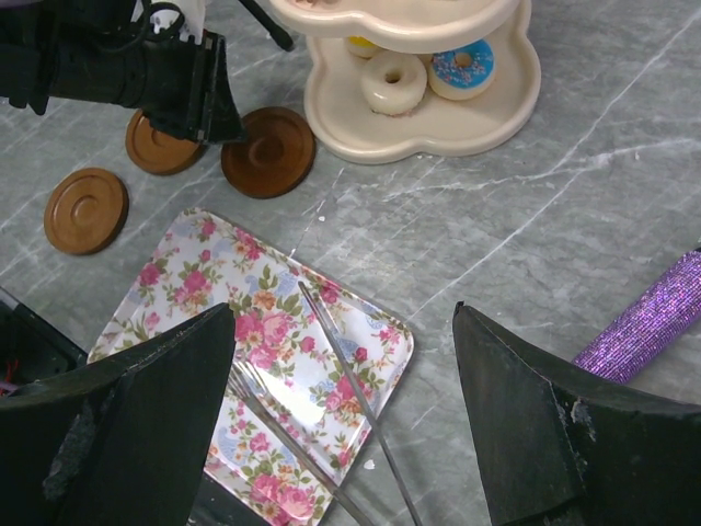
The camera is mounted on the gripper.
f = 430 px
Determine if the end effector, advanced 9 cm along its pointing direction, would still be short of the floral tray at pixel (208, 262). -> Yep
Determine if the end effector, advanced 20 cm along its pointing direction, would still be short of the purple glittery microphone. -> Nope
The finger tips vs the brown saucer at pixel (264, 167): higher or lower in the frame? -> Lower
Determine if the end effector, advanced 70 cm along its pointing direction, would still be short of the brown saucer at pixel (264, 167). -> Nope
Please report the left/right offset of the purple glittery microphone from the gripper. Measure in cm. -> 24.8 cm to the right
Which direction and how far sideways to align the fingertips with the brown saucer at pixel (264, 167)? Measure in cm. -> 10.2 cm to the left
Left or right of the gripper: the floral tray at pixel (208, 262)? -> Left
